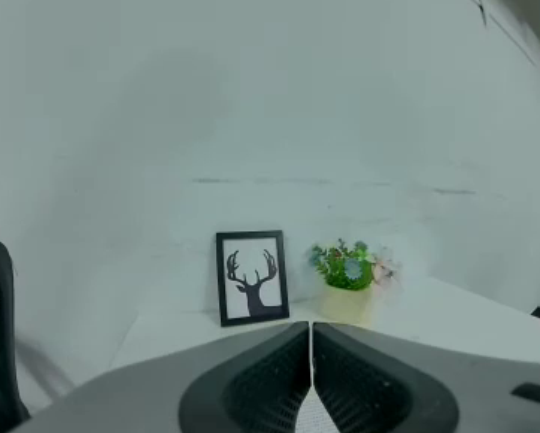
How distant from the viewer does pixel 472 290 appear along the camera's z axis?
0.73 metres

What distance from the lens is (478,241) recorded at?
708 millimetres

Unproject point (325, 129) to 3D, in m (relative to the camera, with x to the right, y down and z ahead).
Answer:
(0.137, -0.222, 0.533)

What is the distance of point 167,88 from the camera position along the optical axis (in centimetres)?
45.4

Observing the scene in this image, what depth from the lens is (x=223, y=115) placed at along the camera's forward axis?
1.588ft

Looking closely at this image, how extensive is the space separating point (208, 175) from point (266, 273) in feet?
0.83

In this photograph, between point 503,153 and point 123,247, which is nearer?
point 123,247

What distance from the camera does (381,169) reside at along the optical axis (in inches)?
22.64

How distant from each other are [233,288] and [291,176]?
287mm

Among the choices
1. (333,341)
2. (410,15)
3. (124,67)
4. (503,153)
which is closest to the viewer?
(333,341)

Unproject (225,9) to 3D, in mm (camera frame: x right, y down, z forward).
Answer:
(-130, -512, 449)

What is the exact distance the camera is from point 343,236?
57.0cm

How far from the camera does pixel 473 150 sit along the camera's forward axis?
659mm

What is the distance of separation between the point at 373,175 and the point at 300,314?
414 mm

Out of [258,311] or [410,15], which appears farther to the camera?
[410,15]

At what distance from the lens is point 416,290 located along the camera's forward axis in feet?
1.84

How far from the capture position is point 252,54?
1.569 feet

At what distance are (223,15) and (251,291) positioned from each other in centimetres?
66.4

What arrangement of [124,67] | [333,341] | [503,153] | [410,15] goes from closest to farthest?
[333,341], [124,67], [410,15], [503,153]

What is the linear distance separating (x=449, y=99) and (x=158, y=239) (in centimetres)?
102.8

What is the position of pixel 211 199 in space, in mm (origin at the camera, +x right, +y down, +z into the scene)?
(-130, -37, 498)

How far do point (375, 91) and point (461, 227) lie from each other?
610 mm

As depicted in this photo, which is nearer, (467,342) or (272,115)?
(467,342)
